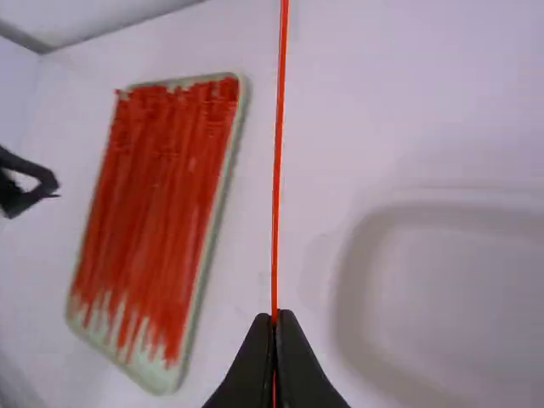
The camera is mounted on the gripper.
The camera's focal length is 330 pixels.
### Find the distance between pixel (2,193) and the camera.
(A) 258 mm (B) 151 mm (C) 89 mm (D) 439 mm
(A) 258 mm

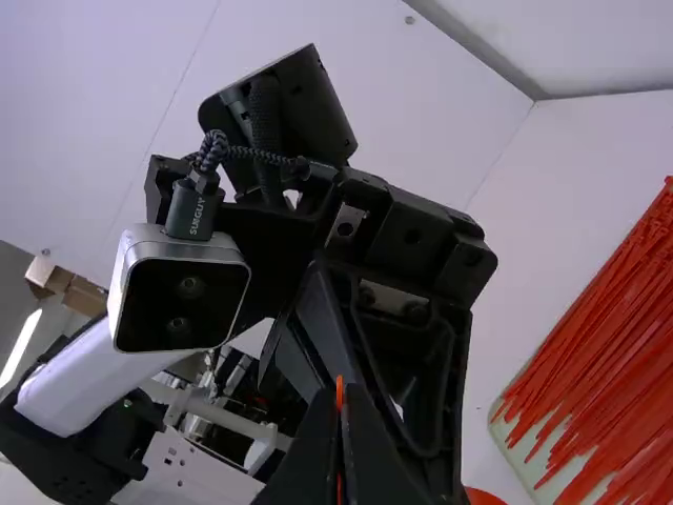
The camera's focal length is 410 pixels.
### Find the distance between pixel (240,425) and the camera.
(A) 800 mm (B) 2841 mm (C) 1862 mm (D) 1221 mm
(D) 1221 mm

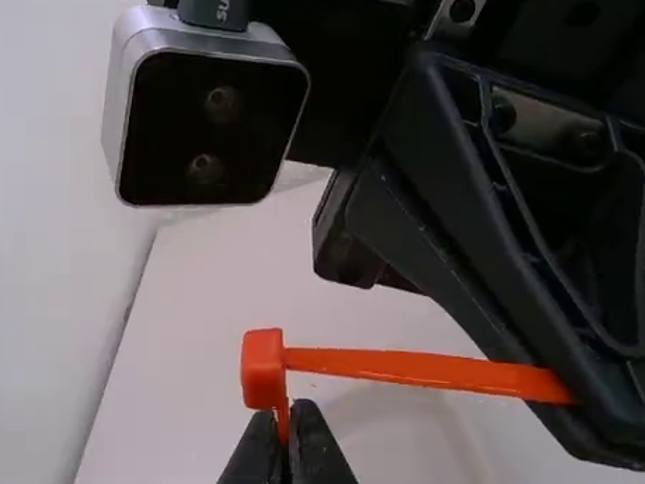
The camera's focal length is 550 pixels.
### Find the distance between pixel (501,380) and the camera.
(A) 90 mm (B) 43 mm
(A) 90 mm

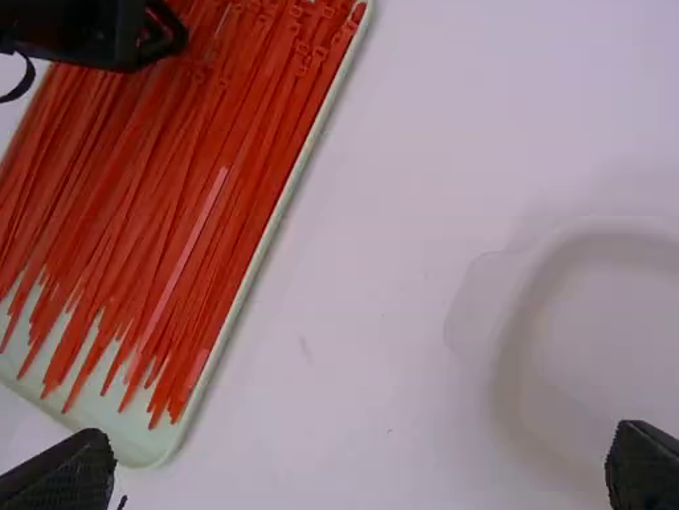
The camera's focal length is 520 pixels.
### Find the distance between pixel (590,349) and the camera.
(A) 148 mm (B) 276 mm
(B) 276 mm

